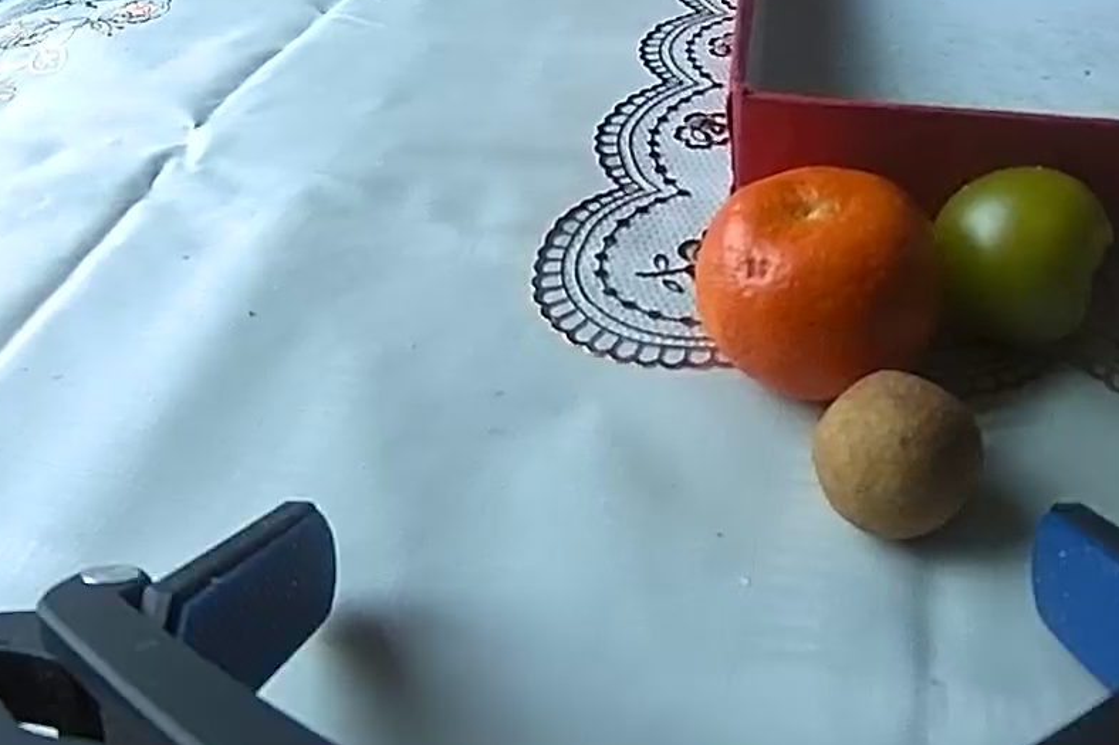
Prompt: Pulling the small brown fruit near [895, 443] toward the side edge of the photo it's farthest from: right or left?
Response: left

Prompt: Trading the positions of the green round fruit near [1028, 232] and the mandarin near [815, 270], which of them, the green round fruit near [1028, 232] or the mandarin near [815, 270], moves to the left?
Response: the green round fruit

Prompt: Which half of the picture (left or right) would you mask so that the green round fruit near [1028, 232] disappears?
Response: right

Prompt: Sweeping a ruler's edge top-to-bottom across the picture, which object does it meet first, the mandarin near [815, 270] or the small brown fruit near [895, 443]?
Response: the mandarin

